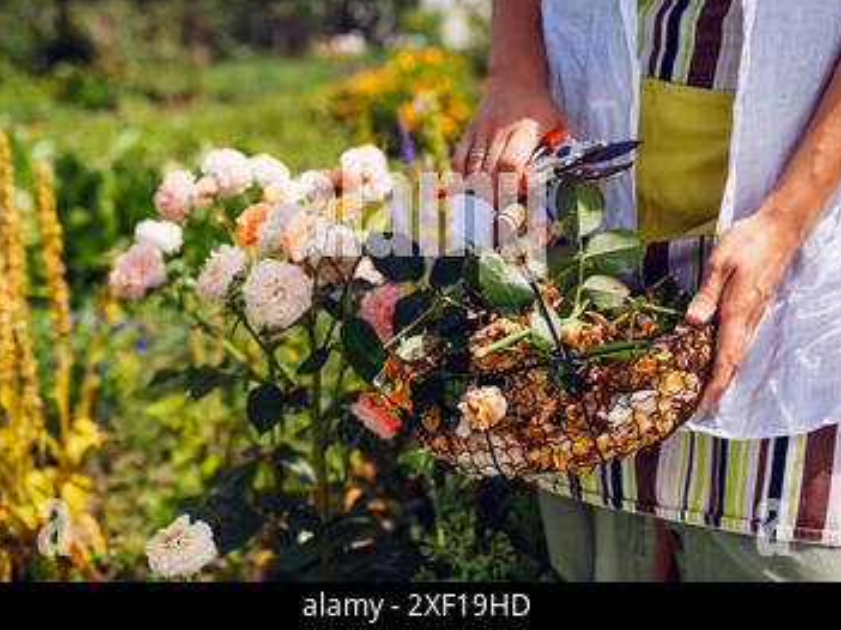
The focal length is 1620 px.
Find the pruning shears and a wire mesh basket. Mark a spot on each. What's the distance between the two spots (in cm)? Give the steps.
Pruning shears: pixel (578, 159), depth ≈ 158.4 cm
Wire mesh basket: pixel (564, 403), depth ≈ 152.8 cm
Gap in the image plane ≈ 23.4 cm
Depth gap = 158.4 - 152.8 = 5.6 cm
Total distance = √(gap in the image plane² + depth gap²) = √(23.4² + 5.6²) = 24.1 cm
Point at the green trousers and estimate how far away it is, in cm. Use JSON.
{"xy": [691, 552], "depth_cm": 182.7}
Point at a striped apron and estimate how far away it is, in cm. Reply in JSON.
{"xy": [765, 473], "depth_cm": 166.2}
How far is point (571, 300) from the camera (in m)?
1.59
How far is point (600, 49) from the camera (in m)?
1.71
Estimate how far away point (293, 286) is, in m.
1.80
